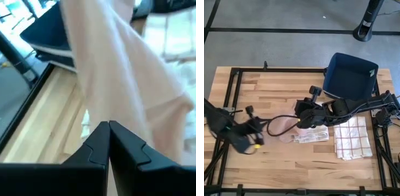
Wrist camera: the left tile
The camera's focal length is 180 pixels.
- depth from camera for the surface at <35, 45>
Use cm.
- about 53.9 cm
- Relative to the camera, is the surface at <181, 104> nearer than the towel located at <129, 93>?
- nope
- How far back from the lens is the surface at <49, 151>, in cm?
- about 41.8 cm
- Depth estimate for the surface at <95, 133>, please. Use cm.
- about 8.6 cm
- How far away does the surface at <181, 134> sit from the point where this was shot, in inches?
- about 11.1 in
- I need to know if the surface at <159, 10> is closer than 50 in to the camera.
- yep
